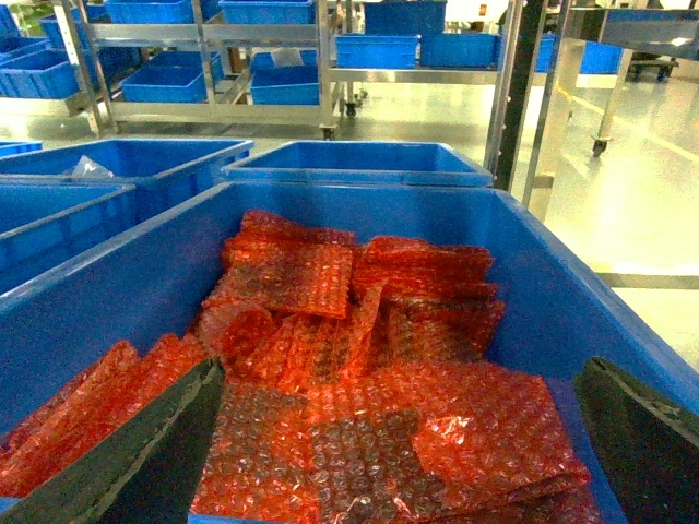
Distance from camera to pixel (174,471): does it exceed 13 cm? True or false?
false
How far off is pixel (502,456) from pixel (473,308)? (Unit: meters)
0.230 m
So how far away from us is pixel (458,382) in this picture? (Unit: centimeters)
27.8 cm
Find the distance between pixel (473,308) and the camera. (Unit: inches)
17.4 in
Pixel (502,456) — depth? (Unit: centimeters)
22.5 cm
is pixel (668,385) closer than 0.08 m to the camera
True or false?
false
